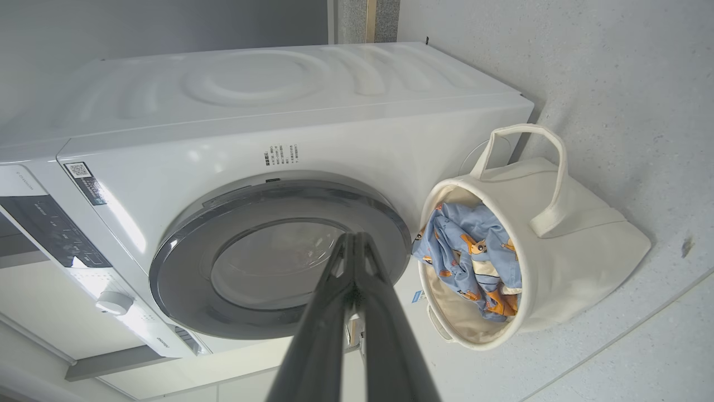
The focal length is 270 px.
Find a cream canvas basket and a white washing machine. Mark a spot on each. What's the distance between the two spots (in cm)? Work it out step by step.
Cream canvas basket: at (581, 247), depth ~ 34.8 cm
White washing machine: at (194, 168), depth ~ 38.7 cm
Offset across the image ~ 53.3 cm
Depth offset = 38.7 - 34.8 = 3.9 cm
Straight-line distance = sqrt(offset across the image**2 + depth offset**2) = sqrt(53.3**2 + 3.9**2) = 53.4 cm
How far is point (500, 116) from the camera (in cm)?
45.1
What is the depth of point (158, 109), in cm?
41.5
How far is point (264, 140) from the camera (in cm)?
38.4
